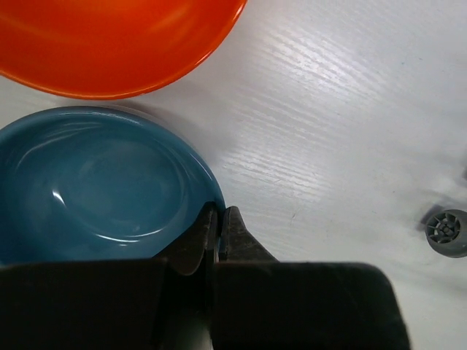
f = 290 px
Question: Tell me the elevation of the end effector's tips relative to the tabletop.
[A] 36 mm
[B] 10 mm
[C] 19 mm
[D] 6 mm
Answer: A

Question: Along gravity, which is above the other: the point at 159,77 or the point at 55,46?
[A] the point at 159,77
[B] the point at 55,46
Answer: A

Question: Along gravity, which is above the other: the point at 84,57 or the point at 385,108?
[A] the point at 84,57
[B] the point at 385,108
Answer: A

